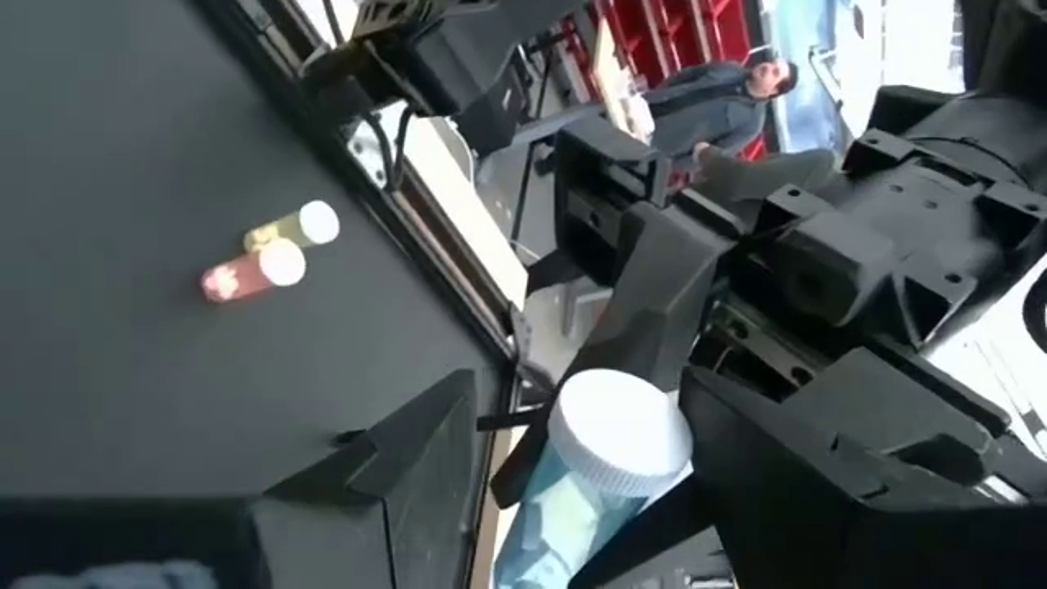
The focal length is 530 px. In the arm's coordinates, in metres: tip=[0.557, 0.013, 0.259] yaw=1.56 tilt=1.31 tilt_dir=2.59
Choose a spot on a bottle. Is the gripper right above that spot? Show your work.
Bottle: at (563, 490)
Where the gripper would land: (577, 388)
Offset right in the picture ≈ -0.001 m
Offset up in the picture ≈ -0.021 m
Picture right, in the arm's axes = (cos(yaw), sin(yaw)) = (cos(1.56), sin(1.56)) = (0.011, 1.000)
Picture up, in the arm's axes = (-sin(yaw), cos(yaw)) = (-1.000, 0.011)
Move = offset right · picture right + offset up · picture up = -0.001 · (0.011, 1.000) + (-0.021) · (-1.000, 0.011) = (0.021, -0.001) m
Target = tip + move = (0.557, 0.013) + (0.021, -0.001) = (0.578, 0.012) m
Distance to move = √(0.021² + (-0.001)²) = 0.021 m
Lined up (within 0.02 m)? 0.021 ≥ 0.02, so no
